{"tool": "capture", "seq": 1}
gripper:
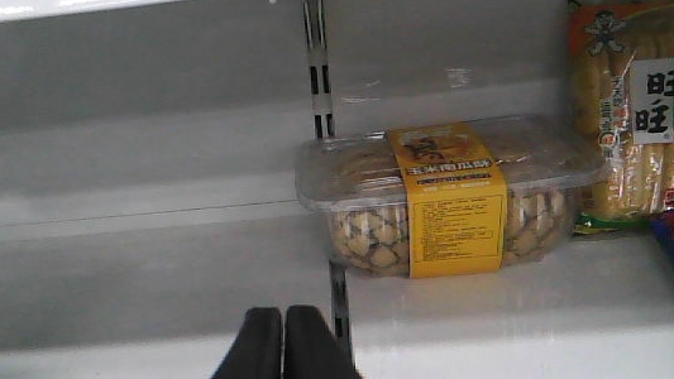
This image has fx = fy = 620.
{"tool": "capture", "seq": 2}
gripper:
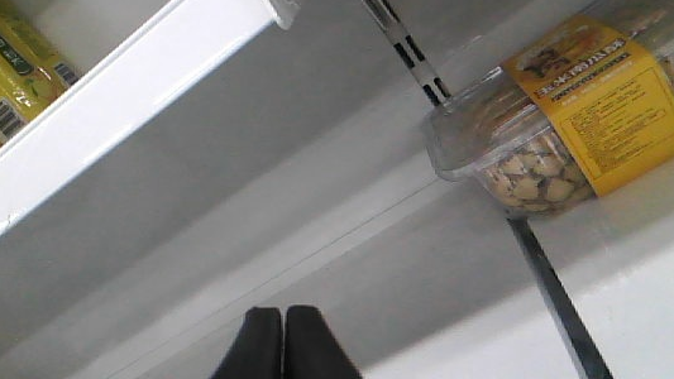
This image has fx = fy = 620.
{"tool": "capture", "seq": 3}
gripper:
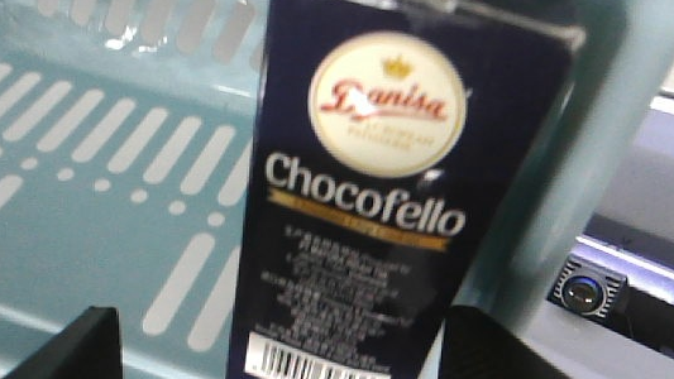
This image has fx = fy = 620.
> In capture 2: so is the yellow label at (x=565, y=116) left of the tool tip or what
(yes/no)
No
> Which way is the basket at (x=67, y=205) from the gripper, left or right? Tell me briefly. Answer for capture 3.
Looks like left.
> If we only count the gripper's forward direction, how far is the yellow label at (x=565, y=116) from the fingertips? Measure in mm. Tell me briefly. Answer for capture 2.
About 318 millimetres, forward only.
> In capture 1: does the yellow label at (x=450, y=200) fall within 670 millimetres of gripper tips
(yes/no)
Yes
